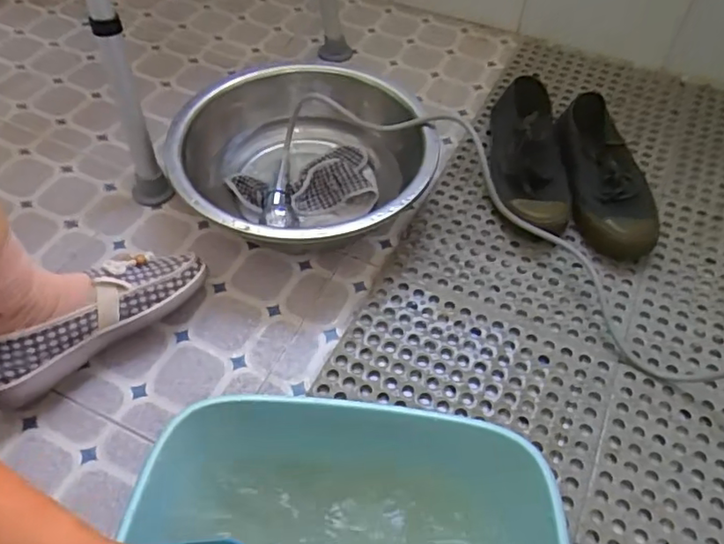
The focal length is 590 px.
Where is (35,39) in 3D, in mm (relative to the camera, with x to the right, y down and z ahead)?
(-584, -416, 1057)

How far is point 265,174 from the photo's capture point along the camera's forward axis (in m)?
0.797

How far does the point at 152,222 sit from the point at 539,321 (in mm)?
505

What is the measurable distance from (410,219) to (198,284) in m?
0.282

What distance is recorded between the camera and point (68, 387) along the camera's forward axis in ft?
2.061

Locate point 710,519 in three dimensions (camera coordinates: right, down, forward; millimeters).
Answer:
(326, 232, 554)

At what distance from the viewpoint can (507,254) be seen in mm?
746

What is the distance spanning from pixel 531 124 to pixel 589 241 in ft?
0.550

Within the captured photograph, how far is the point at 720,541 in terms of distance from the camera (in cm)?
54.1

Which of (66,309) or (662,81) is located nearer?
(66,309)

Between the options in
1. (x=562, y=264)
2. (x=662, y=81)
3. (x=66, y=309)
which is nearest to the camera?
(x=66, y=309)

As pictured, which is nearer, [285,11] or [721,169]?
[721,169]

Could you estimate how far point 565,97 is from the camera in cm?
97.0

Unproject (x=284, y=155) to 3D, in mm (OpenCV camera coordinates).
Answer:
(-107, -160, 813)

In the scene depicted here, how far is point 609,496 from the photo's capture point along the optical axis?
0.565 meters

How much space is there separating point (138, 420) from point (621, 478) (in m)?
0.484

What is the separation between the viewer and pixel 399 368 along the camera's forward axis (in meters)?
0.644

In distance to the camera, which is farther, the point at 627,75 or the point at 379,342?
the point at 627,75

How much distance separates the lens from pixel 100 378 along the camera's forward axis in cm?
63.2

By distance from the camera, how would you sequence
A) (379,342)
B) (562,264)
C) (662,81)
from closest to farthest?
(379,342) → (562,264) → (662,81)

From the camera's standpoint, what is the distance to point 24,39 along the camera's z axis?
1.063m

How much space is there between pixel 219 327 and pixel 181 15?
728mm

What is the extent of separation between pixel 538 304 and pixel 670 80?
0.567 metres
